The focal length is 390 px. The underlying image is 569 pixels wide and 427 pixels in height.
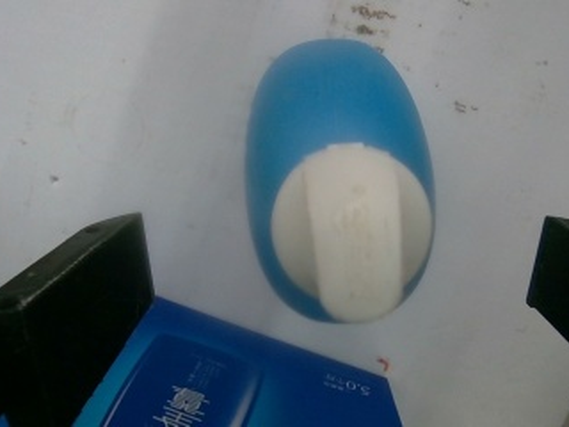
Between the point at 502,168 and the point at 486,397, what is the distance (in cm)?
16.8

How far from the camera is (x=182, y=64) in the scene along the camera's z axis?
10.17 inches

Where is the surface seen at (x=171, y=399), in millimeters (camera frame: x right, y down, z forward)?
(-53, 88, 184)

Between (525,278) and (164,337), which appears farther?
(525,278)

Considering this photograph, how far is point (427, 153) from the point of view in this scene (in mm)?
249

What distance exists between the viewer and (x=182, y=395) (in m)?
0.19

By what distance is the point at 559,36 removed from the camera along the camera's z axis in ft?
0.78

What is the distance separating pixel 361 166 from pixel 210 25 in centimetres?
22.0

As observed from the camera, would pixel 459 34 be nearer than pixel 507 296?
Yes

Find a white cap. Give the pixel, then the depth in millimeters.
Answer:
(354, 233), 70 millimeters

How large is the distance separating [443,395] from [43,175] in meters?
0.33

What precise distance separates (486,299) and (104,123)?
0.29 metres

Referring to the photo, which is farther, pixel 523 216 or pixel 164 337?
pixel 523 216

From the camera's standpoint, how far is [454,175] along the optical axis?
256 millimetres

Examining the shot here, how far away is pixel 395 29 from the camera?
0.806 ft

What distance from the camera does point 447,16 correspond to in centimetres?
24.2

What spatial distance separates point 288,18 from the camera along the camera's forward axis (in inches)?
9.82

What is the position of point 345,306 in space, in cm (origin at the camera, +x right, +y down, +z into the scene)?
(1.1, 1.7, 7.2)

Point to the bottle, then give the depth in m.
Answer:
[324,116], 0.093 m
